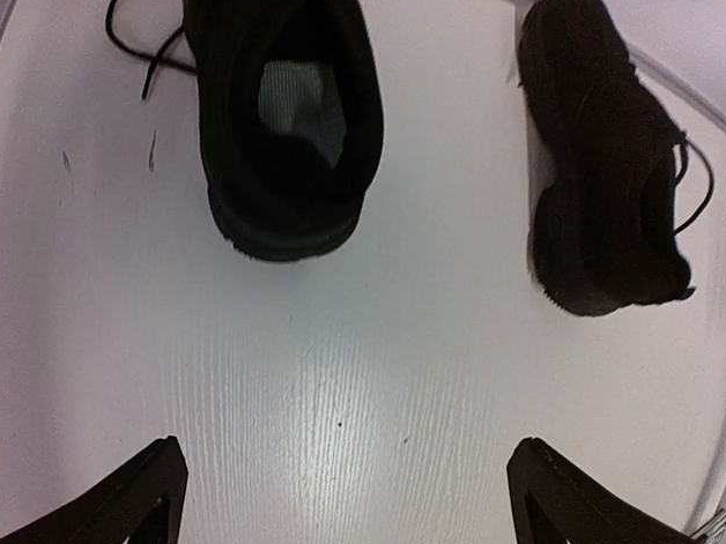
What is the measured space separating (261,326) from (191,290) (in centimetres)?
4.9

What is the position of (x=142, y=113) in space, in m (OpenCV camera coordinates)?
(-0.141, -0.101, 0.211)

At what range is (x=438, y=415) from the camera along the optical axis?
0.898 ft

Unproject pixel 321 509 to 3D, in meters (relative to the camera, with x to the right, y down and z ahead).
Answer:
(-0.029, 0.176, 0.254)

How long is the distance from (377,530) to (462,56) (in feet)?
1.240

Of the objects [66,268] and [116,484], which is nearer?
[116,484]

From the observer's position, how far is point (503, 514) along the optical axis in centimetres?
30.0

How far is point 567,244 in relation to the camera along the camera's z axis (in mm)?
251

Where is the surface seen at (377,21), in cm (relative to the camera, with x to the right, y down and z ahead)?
(1.2, -18.3, 24.8)

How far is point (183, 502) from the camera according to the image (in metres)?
0.088

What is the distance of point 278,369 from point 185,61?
0.693 feet

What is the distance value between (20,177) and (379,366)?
0.281 m

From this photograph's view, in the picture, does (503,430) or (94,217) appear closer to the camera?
(94,217)

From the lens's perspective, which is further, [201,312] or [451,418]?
[451,418]

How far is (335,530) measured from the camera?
0.844 ft

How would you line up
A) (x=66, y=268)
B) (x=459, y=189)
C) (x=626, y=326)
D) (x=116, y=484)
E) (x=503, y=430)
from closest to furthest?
(x=116, y=484) < (x=66, y=268) < (x=459, y=189) < (x=503, y=430) < (x=626, y=326)

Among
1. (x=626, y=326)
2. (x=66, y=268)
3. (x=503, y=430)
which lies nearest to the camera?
(x=66, y=268)

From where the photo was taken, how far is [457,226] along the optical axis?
10.63 inches

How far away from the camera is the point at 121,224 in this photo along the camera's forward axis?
8.34 inches

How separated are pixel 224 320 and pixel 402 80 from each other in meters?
0.202

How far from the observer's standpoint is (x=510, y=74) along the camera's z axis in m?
0.279

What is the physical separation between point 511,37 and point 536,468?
1.072 ft

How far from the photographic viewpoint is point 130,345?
0.216 m
